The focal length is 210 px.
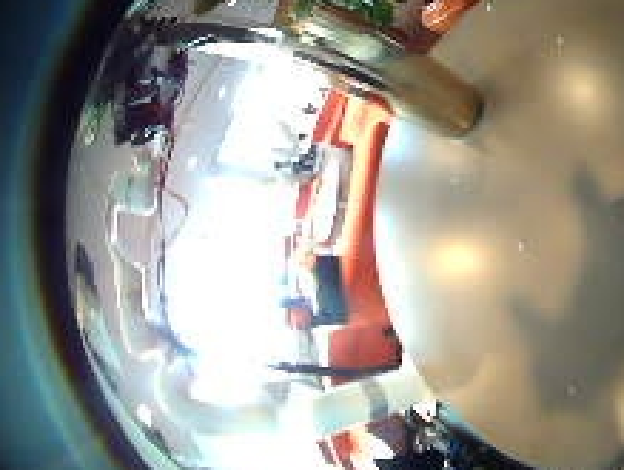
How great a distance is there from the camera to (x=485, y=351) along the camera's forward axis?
0.200 meters

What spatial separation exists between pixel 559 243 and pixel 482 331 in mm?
162

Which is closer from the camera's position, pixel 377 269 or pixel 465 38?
pixel 465 38

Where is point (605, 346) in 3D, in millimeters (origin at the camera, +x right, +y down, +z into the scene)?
(231, 122, 50)

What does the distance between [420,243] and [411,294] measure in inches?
4.10

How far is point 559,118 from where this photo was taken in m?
0.102

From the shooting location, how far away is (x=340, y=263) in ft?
4.047

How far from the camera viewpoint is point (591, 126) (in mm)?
65

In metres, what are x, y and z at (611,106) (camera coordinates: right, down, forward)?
(0.260, -0.140, 0.036)

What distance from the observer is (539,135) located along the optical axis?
0.429 ft

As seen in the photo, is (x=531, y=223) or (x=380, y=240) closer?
(x=531, y=223)

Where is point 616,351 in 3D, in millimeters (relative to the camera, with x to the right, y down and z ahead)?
(233, 127, 36)

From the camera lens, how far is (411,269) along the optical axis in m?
0.383

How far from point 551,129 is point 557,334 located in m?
0.249

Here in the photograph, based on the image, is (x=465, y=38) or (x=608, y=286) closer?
(x=608, y=286)

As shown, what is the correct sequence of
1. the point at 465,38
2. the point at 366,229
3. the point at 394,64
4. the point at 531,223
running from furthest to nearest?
the point at 366,229, the point at 465,38, the point at 394,64, the point at 531,223

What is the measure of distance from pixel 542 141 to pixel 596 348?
0.253 m

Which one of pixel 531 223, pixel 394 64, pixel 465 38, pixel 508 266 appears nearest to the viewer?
pixel 531 223

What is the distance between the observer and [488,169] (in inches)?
8.36

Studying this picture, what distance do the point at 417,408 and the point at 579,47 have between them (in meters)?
0.810

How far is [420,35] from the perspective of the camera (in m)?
1.479

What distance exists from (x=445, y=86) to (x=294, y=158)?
5.490m

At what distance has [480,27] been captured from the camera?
0.221m
